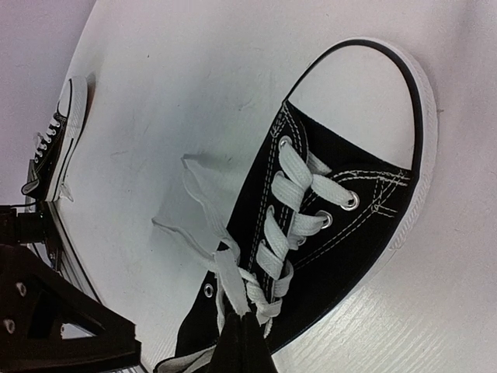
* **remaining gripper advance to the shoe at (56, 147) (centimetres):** 28.9
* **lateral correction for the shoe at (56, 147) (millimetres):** left: 304
